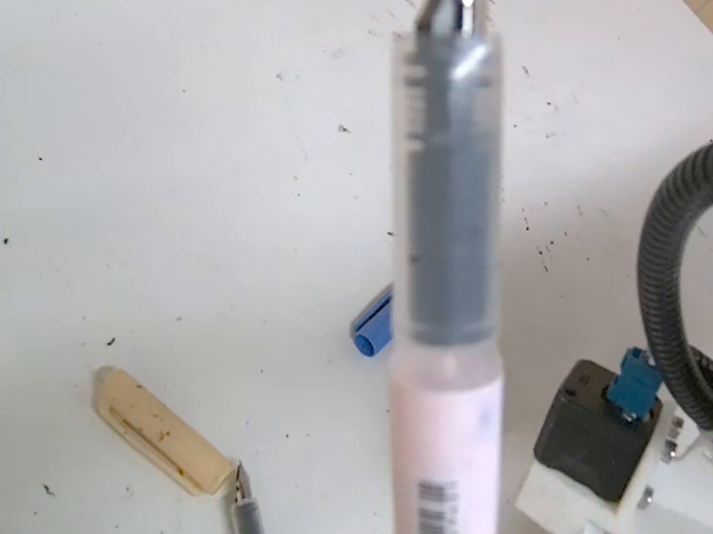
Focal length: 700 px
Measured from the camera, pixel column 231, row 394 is 297 millimeters away.
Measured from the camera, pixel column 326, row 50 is 425 millimeters away.
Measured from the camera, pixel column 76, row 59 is 366 millimeters away.
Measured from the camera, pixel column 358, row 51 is 434 millimeters away.
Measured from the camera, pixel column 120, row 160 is 343 millimeters away.
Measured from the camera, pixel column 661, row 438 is 200 millimeters away.
